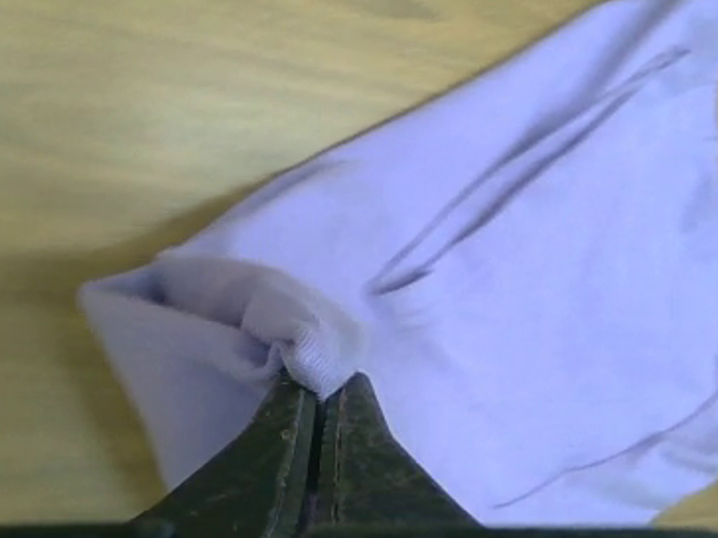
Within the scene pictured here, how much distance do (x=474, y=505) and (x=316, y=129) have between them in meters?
0.174

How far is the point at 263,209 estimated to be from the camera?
26.6cm

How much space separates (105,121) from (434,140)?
0.412 feet

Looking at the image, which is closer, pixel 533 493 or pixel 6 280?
pixel 6 280

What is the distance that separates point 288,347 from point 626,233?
26.7 centimetres

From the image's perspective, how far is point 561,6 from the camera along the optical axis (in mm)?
337

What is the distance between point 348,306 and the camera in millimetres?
293

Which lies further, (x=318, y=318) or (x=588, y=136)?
(x=588, y=136)

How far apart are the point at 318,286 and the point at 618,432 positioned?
0.185 meters

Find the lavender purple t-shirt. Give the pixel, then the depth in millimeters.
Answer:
(551, 310), 348 millimeters

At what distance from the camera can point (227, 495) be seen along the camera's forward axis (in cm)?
8.5

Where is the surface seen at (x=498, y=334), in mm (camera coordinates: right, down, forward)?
(60, 28, 333)

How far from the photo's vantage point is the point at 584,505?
14.45 inches

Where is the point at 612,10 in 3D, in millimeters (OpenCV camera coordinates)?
(111, -113, 343)

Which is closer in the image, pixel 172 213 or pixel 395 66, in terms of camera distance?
pixel 172 213

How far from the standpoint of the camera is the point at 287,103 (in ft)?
0.914

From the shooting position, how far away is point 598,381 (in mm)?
367

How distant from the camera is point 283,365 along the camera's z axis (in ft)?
0.458
